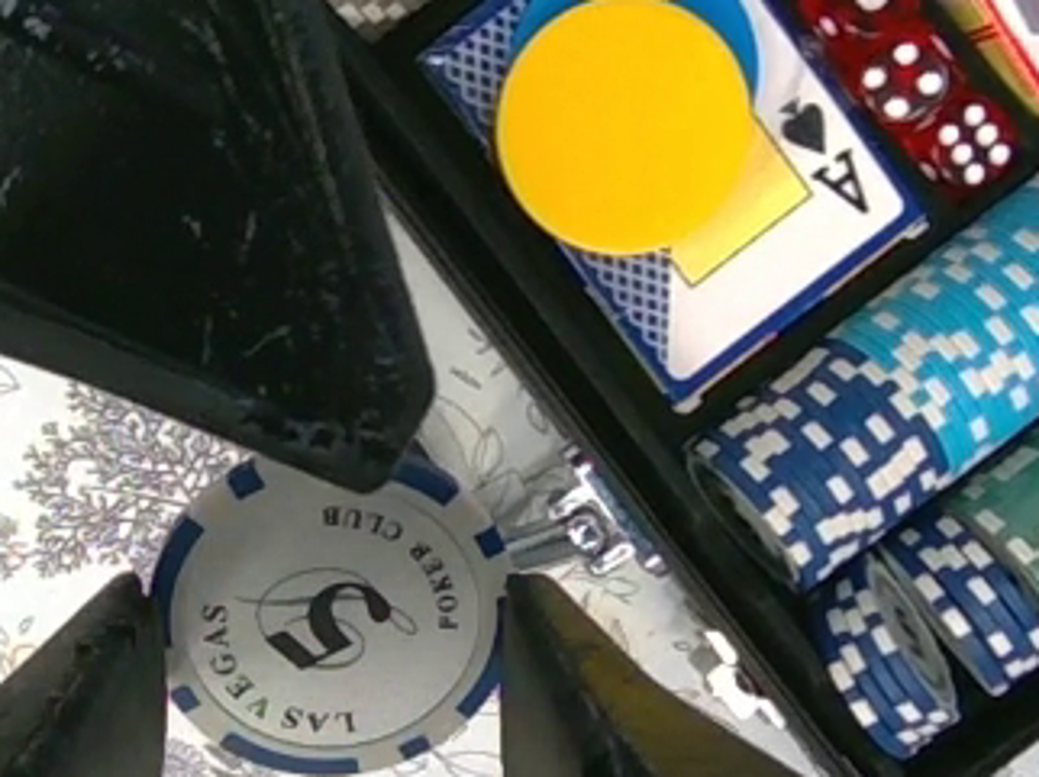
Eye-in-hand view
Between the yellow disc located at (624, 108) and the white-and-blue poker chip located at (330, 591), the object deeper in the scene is the yellow disc.
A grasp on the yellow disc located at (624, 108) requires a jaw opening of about 1.9 inches.
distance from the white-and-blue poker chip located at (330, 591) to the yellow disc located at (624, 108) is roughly 6.2 inches
